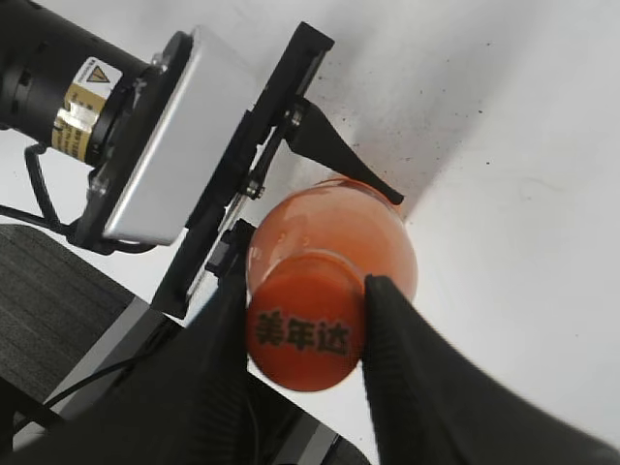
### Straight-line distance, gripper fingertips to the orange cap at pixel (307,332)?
From the fingertips, the distance to the orange cap at pixel (307,332) comes to 1.2 cm.

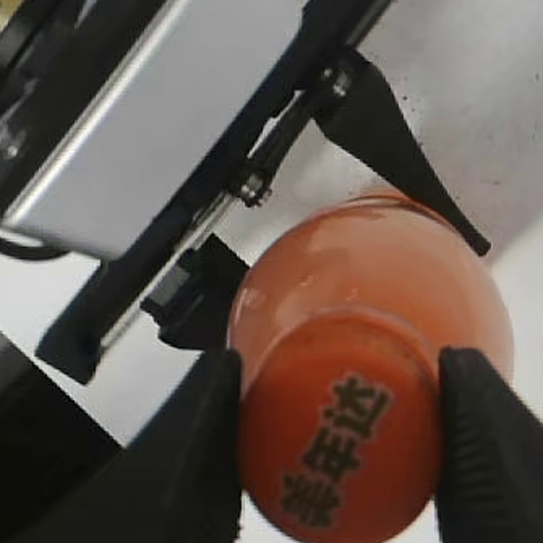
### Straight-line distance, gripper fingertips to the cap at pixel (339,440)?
From the fingertips, the distance to the cap at pixel (339,440) comes to 1.4 cm.

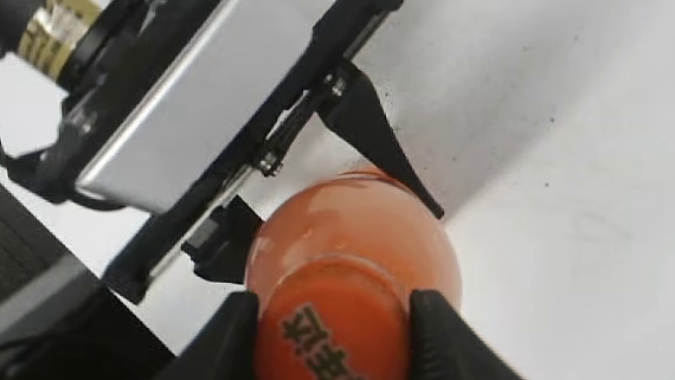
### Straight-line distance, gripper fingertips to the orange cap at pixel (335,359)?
From the fingertips, the distance to the orange cap at pixel (335,359) comes to 1.7 cm.

